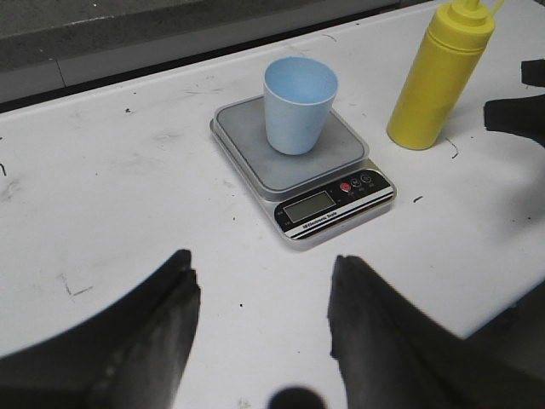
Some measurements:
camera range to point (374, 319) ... 8.9 cm
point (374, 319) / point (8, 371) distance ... 6.6 cm
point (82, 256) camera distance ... 40.4 cm
